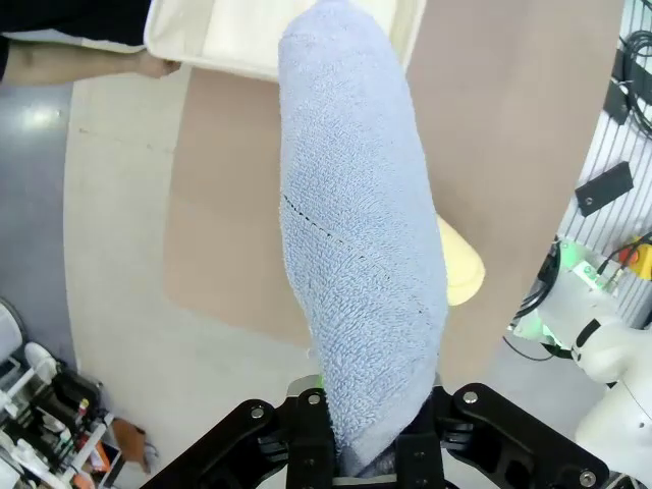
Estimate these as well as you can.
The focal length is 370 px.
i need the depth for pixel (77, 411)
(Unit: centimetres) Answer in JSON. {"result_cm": 193.2}
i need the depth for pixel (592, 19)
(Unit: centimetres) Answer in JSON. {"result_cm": 36.5}
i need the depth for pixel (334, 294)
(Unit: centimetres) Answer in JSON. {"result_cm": 11.2}
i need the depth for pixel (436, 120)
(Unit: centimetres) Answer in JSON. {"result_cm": 46.2}
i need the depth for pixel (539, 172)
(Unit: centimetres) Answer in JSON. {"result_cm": 47.0}
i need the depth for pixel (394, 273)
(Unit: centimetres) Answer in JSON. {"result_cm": 11.1}
